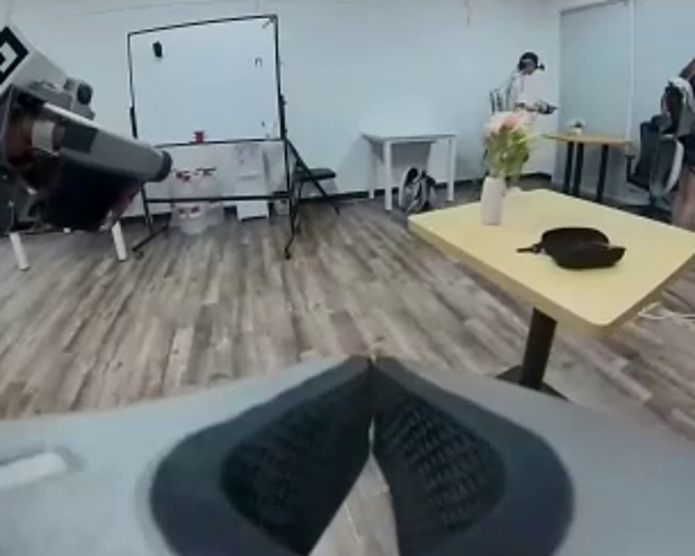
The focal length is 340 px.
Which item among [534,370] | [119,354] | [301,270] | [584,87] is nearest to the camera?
[534,370]

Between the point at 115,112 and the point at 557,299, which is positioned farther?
the point at 115,112

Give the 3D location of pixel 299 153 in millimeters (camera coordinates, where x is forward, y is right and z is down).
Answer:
(3440, -521, -1286)

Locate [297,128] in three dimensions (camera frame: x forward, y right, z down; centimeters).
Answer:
(331.9, -54.3, -152.4)

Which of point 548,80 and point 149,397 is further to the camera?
point 548,80

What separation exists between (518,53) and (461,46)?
3.013 feet

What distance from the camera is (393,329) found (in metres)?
1.762

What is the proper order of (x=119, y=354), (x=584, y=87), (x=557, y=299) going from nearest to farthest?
(x=557, y=299), (x=119, y=354), (x=584, y=87)

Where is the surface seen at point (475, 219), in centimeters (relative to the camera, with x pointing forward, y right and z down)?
(93.7, 36.6, -15.7)

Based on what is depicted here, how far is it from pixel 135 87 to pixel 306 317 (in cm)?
221.3

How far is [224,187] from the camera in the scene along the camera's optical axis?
3.295 metres

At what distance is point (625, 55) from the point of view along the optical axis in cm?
265.0

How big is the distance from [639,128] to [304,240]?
3827mm

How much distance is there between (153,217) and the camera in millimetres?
3383

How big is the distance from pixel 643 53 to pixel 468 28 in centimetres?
210.1

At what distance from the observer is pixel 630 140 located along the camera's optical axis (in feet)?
9.670

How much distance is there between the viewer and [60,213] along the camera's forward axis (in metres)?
0.252

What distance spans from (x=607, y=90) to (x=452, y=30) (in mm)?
2068

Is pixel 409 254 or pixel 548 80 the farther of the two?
pixel 548 80

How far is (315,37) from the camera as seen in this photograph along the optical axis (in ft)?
9.666

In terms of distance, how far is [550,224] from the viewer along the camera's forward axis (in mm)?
858

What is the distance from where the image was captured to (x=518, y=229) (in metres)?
0.855

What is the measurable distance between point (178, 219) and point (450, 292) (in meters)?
2.542
